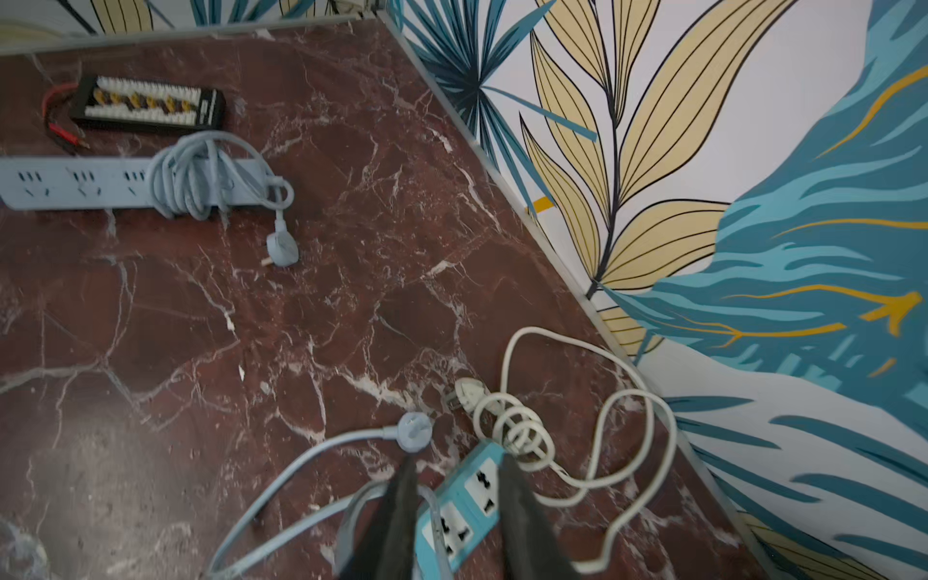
range to the round plug from gripper tips	10.1 inches.
